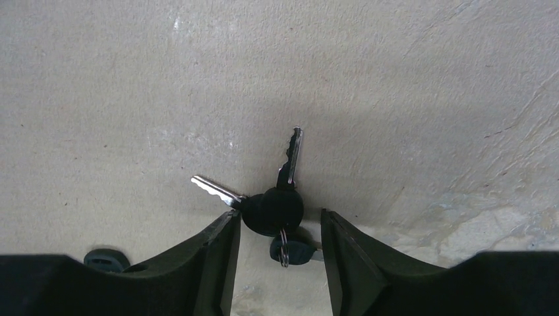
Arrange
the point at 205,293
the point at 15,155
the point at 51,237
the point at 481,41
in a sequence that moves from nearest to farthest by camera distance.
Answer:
the point at 205,293
the point at 481,41
the point at 15,155
the point at 51,237

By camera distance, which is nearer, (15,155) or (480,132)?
(480,132)

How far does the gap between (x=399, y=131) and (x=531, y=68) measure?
0.185 feet

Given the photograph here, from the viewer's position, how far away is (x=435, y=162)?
0.445 ft

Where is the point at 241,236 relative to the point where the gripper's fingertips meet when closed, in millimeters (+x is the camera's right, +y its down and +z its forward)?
(-23, 16, 14)

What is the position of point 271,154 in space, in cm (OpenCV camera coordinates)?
(-0.6, -0.4, 14.0)

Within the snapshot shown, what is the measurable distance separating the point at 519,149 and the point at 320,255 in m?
0.11

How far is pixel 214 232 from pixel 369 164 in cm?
7.8

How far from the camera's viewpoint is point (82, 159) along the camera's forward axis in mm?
149

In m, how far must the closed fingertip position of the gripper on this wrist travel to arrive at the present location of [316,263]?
0.04

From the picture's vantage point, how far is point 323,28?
11.5cm

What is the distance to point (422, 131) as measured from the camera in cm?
13.0

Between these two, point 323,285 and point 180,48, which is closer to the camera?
point 180,48

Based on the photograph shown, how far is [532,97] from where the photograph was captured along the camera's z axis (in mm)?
121

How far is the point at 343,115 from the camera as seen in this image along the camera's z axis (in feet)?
0.42

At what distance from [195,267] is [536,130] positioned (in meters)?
0.15

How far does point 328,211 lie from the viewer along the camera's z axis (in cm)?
13.7

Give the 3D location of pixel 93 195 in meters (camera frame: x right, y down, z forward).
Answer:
(-0.106, 0.019, 0.158)

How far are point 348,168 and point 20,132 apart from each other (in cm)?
16.7

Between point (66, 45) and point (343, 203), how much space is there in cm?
14.8

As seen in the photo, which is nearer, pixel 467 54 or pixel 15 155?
pixel 467 54

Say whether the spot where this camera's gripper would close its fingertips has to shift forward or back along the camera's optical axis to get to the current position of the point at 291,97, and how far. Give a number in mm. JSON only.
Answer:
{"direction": "back", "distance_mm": 20}

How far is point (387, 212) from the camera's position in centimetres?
14.9

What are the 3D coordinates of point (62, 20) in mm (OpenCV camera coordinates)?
(-94, -60, 120)

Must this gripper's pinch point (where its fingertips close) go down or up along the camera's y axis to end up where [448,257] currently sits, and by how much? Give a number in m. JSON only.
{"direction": "down", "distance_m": 0.028}

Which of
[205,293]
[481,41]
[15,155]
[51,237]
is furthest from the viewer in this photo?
[51,237]

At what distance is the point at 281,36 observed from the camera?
0.12 meters
